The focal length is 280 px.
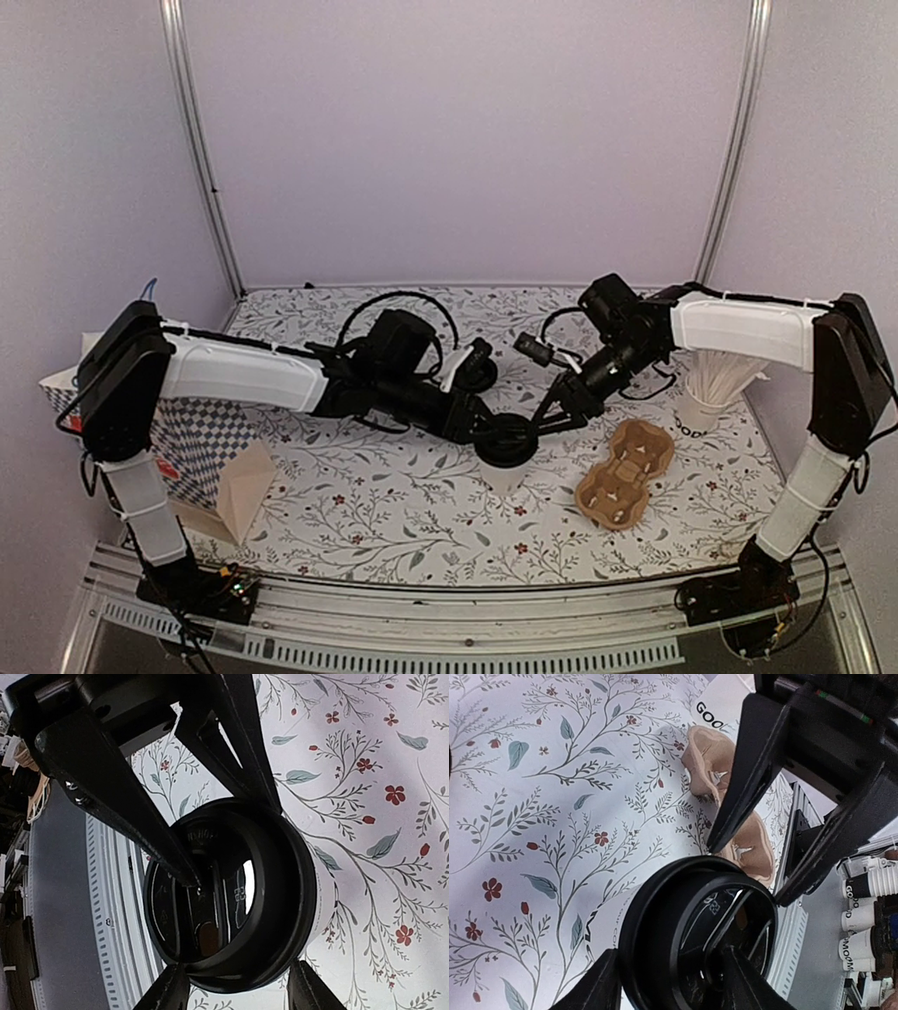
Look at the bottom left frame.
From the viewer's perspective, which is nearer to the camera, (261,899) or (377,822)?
(261,899)

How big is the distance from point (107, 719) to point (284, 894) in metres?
0.10

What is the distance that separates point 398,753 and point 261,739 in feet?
0.47

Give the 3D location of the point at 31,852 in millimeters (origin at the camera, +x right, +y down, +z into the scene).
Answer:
(-547, 34, 651)

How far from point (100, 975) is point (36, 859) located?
42.3 cm

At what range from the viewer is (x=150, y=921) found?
12.3cm

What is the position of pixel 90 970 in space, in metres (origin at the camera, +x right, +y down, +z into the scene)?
(-0.211, 0.203, 0.368)

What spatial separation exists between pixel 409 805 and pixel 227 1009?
235mm

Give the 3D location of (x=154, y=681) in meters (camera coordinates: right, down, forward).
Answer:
(-0.028, -0.063, 0.095)

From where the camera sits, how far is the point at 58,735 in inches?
2.88

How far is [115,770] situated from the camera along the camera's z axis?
0.276ft

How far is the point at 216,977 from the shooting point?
4.02 inches

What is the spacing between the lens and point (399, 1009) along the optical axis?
0.15 meters

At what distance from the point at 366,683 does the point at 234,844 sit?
219 millimetres

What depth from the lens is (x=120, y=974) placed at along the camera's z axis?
32.2cm

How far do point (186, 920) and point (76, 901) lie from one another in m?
0.40

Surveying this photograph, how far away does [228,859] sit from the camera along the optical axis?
10.9cm

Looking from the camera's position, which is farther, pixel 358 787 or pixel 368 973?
pixel 358 787

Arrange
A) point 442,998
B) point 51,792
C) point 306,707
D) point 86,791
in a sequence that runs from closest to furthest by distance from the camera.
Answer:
1. point 86,791
2. point 442,998
3. point 306,707
4. point 51,792

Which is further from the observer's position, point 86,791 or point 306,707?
point 306,707

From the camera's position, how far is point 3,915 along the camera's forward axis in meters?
1.80

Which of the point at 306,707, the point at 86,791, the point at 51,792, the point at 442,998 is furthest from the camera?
the point at 51,792

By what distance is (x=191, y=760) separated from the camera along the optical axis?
316 mm
